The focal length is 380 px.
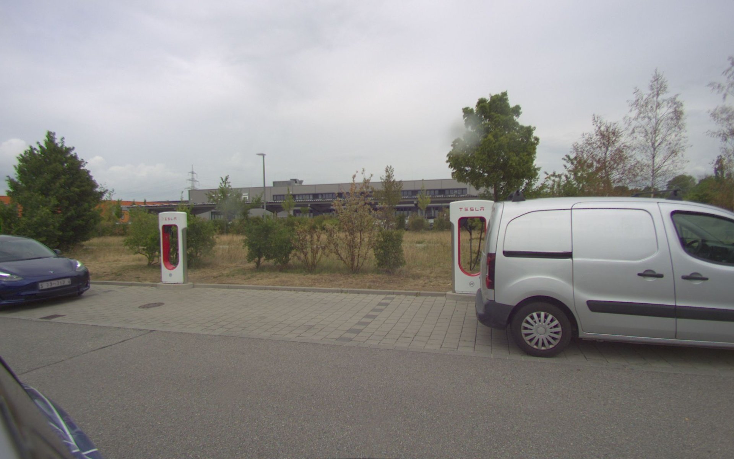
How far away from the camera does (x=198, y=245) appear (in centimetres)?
1182

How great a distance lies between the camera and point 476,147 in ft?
40.5

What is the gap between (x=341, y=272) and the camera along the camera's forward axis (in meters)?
10.2

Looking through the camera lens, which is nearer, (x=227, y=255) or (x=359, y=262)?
(x=359, y=262)

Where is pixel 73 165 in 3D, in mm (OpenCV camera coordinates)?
(-14012, -2983, 18602)

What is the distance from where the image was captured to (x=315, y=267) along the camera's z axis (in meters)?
10.9

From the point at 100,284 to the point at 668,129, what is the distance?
2824cm

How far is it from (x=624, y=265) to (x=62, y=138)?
75.9ft

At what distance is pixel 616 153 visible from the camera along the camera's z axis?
19.8 m

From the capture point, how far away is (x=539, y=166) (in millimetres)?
12833

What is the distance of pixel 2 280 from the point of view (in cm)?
719

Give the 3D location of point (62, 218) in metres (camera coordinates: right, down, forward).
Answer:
(-13.77, -0.44, 17.59)

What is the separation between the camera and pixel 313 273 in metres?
10.4

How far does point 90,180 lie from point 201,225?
37.9ft

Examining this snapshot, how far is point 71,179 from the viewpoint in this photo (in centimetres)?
1845

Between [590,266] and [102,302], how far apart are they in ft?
29.0

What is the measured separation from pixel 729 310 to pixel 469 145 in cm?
950

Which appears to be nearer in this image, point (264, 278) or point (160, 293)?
point (160, 293)

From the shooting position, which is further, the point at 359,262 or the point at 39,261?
the point at 359,262

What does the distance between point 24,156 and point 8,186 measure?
147 cm

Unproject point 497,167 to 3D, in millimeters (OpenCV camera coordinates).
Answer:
(4827, -2070, 13462)

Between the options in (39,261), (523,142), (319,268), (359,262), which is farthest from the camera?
(523,142)

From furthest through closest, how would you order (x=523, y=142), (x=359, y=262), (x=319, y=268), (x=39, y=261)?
(x=523, y=142) → (x=359, y=262) → (x=319, y=268) → (x=39, y=261)
